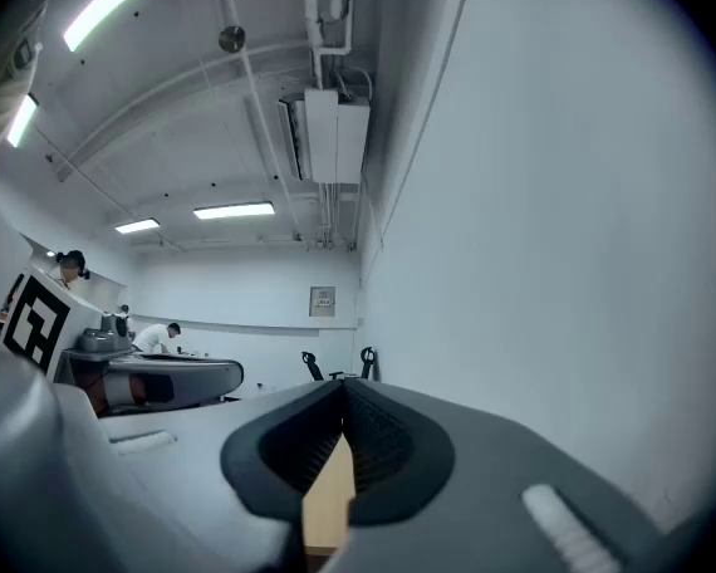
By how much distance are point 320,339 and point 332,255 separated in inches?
59.55

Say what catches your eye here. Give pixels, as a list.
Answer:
- distant person (155,337)

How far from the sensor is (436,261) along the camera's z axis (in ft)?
2.514

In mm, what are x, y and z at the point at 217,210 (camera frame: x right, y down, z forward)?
(-1759, -967, 1959)

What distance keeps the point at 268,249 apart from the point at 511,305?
3677mm

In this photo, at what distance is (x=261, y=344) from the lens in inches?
116.62

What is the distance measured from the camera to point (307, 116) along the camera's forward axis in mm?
1128

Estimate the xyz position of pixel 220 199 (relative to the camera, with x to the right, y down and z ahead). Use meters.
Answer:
(-2.101, -1.352, 2.361)

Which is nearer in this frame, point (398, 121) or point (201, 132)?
point (398, 121)

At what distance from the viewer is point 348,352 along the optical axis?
300.6 centimetres

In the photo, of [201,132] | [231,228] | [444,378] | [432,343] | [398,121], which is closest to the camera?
[444,378]

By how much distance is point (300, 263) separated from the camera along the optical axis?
3.341m

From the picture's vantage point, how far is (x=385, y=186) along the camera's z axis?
5.474ft

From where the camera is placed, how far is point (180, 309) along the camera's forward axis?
2832mm

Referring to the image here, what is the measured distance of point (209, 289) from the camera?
3.015m

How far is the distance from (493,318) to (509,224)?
240 millimetres

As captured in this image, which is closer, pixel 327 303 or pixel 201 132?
pixel 201 132

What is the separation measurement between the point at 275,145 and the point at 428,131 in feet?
6.094
